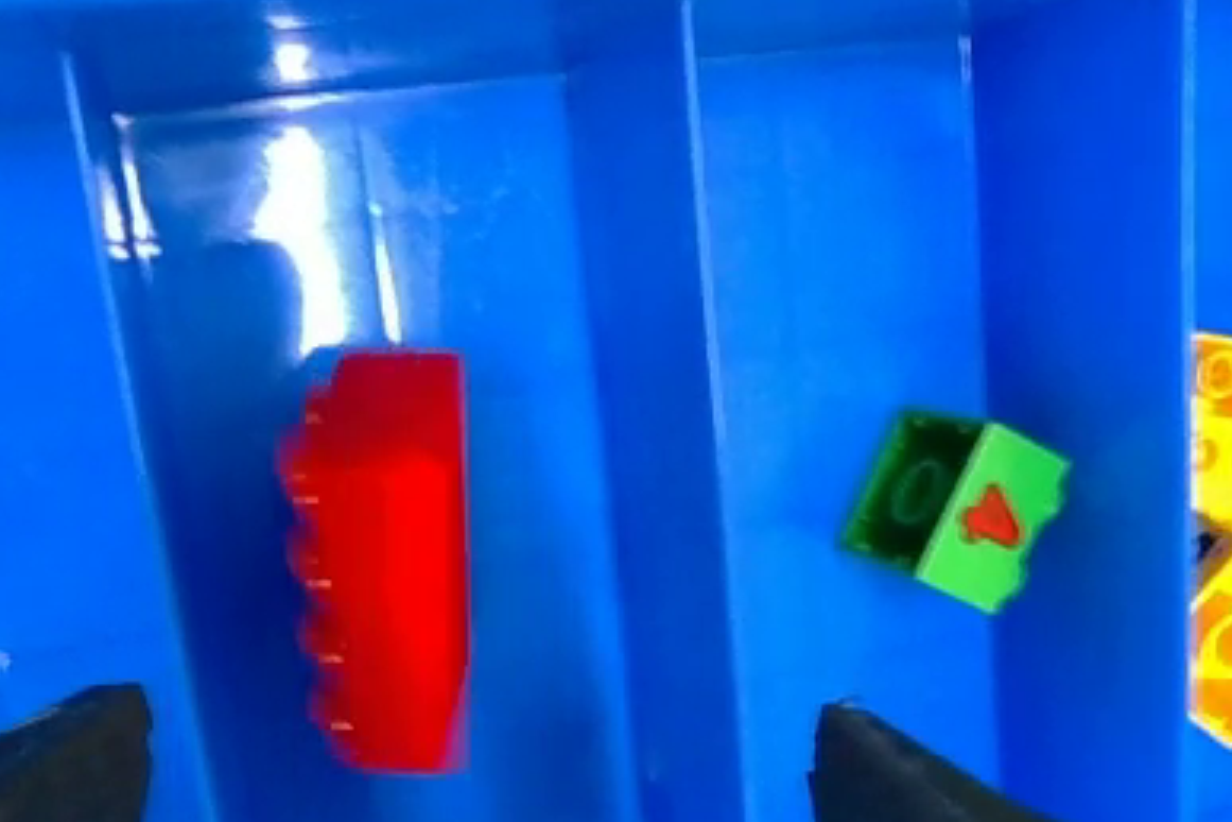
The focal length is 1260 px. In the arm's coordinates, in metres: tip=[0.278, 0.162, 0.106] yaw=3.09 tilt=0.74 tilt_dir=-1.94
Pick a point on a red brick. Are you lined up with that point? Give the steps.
Red brick: pixel (383, 555)
Going straight down, the gripper lands at: (411, 654)
Gap right in the picture ≈ -0.005 m
Gap up in the picture ≈ 0.016 m
Picture right, in the arm's axes = (cos(yaw), sin(yaw)) = (cos(3.09), sin(3.09)) = (-0.999, 0.052)
Picture up, in the arm's axes = (-sin(yaw), cos(yaw)) = (-0.052, -0.999)
Move = gap right * picture right + gap up * picture up = -0.005 * (-0.999, 0.052) + 0.016 * (-0.052, -0.999) = (0.004, -0.016) m
Goal = tip + move = (0.278, 0.162) + (0.004, -0.016) = (0.282, 0.146) m
Distance to move = sqrt(0.004^2 + (-0.016)^2) = 0.016 m
Lined up (within 0.02 m)? 0.016 < 0.02, so yes
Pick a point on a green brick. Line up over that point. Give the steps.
Green brick: pixel (956, 511)
Going straight down, the gripper lands at: (411, 654)
Gap right in the picture ≈ 0.102 m
Gap up in the picture ≈ 0.016 m
Picture right, in the arm's axes = (cos(yaw), sin(yaw)) = (cos(3.09), sin(3.09)) = (-0.999, 0.052)
Picture up, in the arm's axes = (-sin(yaw), cos(yaw)) = (-0.052, -0.999)
Move = gap right * picture right + gap up * picture up = 0.102 * (-0.999, 0.052) + 0.016 * (-0.052, -0.999) = (-0.103, -0.011) m
Goal = tip + move = (0.278, 0.162) + (-0.103, -0.011) = (0.175, 0.151) m
Distance to move = sqrt((-0.103)^2 + (-0.011)^2) = 0.104 m
Lined up before the move (within 0.02 m)? 0.104 >= 0.02, so no
